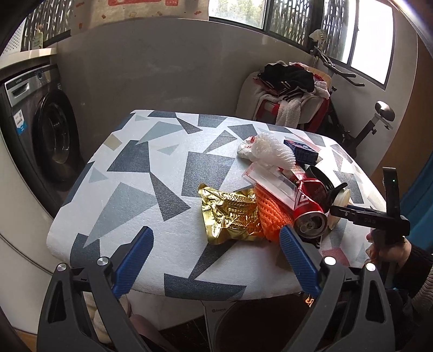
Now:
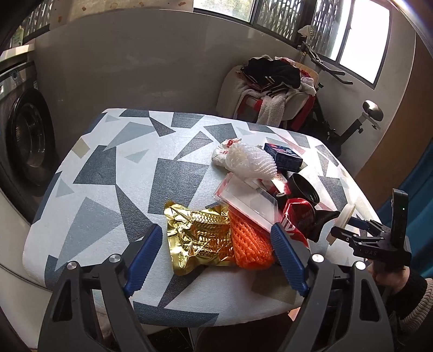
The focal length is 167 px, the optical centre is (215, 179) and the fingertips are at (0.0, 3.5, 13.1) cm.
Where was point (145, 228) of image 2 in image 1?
[179, 208]
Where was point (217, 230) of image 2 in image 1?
[246, 208]
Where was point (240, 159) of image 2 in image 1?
[264, 147]
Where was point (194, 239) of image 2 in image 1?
[226, 214]
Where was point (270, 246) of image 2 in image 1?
[292, 220]
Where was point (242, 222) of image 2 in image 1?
[268, 198]
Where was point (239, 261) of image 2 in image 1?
[266, 230]
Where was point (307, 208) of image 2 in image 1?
[318, 185]
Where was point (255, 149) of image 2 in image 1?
[276, 139]
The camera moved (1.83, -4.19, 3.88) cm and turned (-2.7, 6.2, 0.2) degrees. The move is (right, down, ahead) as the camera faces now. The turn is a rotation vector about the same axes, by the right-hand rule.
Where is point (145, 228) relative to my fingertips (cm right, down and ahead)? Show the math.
Same point in image 1: (179, 208)
Lens distortion: too large to triangulate
Depth by eye: about 24.8 cm
Right of the camera: about -11.5 cm
Down from the camera: about 8.0 cm
From the fingertips = (right, down, depth) - fingertips = (-11.5, 8.0, 24.8) - (0.0, 3.5, 13.1) = (-11.5, 4.5, 11.7) cm
Is that point where the fingertips would close? no
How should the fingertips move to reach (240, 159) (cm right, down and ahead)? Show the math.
Same point in image 1: (264, 147)
Lens distortion: too large to triangulate
Depth by eye: about 25.4 cm
Right of the camera = (x - centre x) * depth / focal length = (240 - 215) * 25.4 / 167 = 3.8 cm
Down from the camera = (y - centre y) * depth / focal length = (159 - 179) * 25.4 / 167 = -3.0 cm
From the fingertips = (right, down, depth) - fingertips = (3.8, -3.0, 25.4) - (0.0, 3.5, 13.1) = (3.8, -6.5, 12.3) cm
Is that point where the fingertips would close? no
